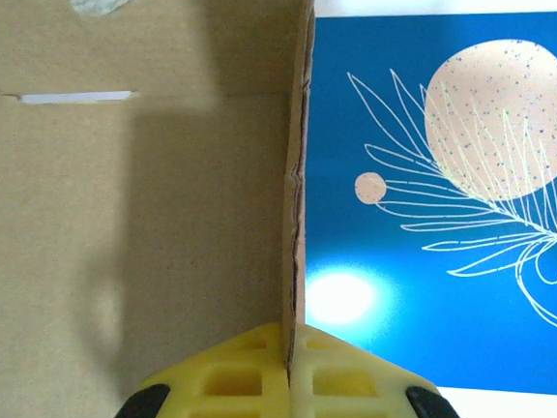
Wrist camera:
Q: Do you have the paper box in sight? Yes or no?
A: Yes
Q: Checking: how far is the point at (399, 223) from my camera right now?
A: Looks like 17 in.
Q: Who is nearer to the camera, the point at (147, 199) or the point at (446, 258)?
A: The point at (147, 199), by the look of it.
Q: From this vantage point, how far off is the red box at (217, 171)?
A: This photo doesn't show any red box.
